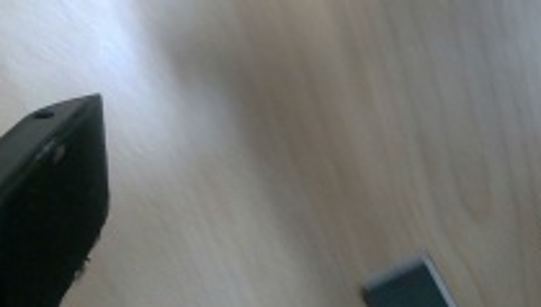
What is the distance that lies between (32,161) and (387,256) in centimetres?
11.3

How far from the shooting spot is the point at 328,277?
0.536 ft

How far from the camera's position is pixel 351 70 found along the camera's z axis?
0.144 m

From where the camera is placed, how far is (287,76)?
0.144 meters

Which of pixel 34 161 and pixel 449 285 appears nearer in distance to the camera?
pixel 34 161

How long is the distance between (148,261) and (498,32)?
0.371 ft

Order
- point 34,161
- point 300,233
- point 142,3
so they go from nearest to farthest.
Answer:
point 34,161 < point 142,3 < point 300,233

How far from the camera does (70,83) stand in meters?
0.143

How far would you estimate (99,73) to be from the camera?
14.3 cm

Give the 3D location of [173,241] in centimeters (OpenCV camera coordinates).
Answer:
(-2.7, 2.4, 15.8)

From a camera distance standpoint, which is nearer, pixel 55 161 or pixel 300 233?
pixel 55 161

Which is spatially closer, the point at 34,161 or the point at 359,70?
the point at 34,161

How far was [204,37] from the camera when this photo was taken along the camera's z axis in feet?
0.460

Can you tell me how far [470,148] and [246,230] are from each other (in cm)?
6.5

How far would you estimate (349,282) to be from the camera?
0.164 meters

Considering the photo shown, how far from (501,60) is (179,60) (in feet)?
0.275

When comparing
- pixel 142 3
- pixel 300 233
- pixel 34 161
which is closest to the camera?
pixel 34 161

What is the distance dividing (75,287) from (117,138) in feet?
0.152

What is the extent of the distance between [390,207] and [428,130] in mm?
24

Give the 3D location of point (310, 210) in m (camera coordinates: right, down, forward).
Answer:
(0.011, 0.015, 0.157)

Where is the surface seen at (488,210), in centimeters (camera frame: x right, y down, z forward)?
(6.1, 1.6, 15.8)

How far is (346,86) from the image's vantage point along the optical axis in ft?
0.478

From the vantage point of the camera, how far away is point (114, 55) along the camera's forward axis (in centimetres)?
14.1
